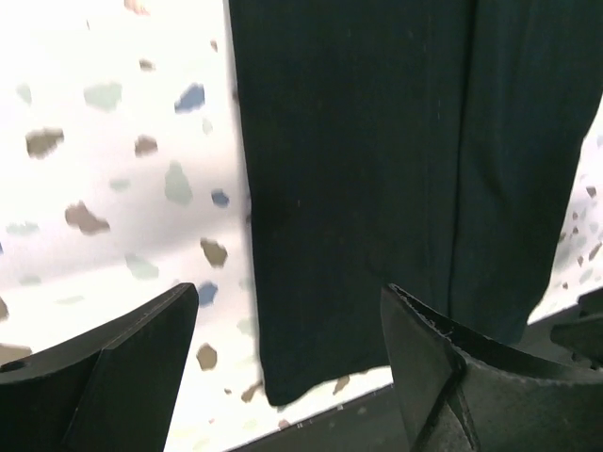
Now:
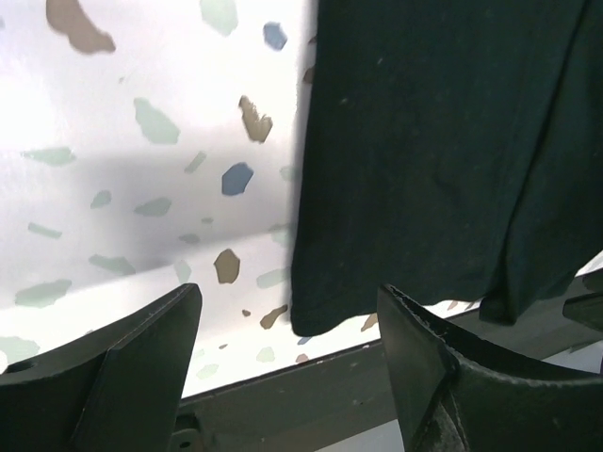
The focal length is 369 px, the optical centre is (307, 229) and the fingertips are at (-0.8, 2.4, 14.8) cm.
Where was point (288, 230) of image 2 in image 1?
[253, 322]
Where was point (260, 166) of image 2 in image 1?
[223, 284]
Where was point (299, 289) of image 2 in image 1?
[267, 367]
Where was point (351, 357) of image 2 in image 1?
[328, 419]
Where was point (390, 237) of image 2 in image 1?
[339, 318]
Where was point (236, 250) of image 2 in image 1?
[212, 343]
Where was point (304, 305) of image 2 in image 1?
[274, 378]
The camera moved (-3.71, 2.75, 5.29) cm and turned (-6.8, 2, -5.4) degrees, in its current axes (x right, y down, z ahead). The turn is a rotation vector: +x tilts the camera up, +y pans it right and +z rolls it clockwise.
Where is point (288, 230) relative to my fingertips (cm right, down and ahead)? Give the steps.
In image 1: (253, 322)
Lens distortion: small
With the camera's turn undone = (253, 322) rotated by (6.8, -2, 5.4) degrees = (235, 271)
Parallax in x = 235 - 288 = -53 px
Pixels from centre = 235 - 307 = -72 px
Depth = (focal length * move right - pixels from centre * move ahead) / parallax = (369 * (-3.71) - (-72) * 5.29) / (-53) = (-1368.99 - (-380.88)) / (-53) = -988.11 / (-53) = 18.6 cm
Right of the camera = (x - centre x) * depth / focal length = (288 - 307) * 18.6 / 369 = -1.0 cm
Down from the camera = (y - centre y) * depth / focal length = (230 - 229) * 18.6 / 369 = 0.1 cm
From the fingertips = (right, down, depth) - fingertips = (-1.0, 0.1, 18.6) - (-0.8, 2.4, 14.8) = (-0.2, -2.3, 3.8) cm
Between the fingers? no
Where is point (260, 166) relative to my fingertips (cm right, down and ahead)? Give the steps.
In image 1: (223, 284)
Lens distortion: small
With the camera's turn undone = (223, 284) rotated by (6.8, -2, 5.4) degrees = (207, 231)
Parallax in y = 231 - 166 = 65 px
Pixels from centre = 231 - 229 = 2 px
Depth = (focal length * move down - pixels from centre * move ahead) / parallax = (369 * 2.75 - 2 * 5.29) / 65 = (1014.75 - 10.58) / 65 = 1004.17 / 65 = 15.4 cm
Right of the camera = (x - centre x) * depth / focal length = (260 - 307) * 15.4 / 369 = -2.0 cm
Down from the camera = (y - centre y) * depth / focal length = (166 - 229) * 15.4 / 369 = -2.6 cm
From the fingertips = (right, down, depth) - fingertips = (-2.0, -2.6, 15.4) - (-0.8, 2.4, 14.8) = (-1.2, -5.0, 0.6) cm
Between the fingers? no
